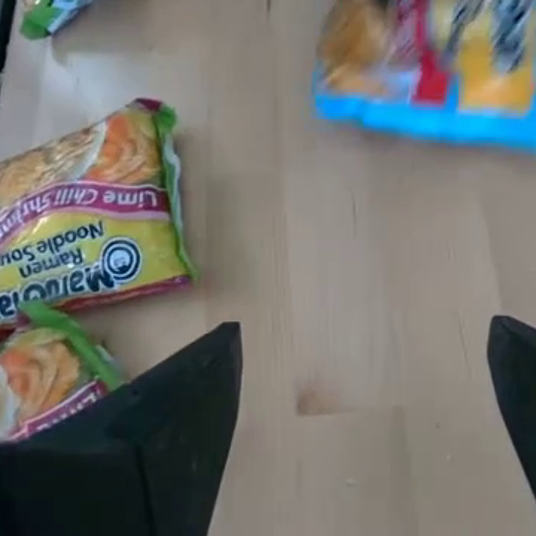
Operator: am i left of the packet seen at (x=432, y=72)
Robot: yes
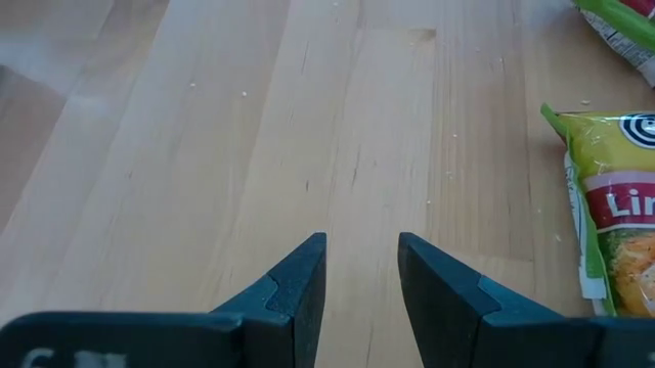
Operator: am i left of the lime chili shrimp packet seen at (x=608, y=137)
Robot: yes
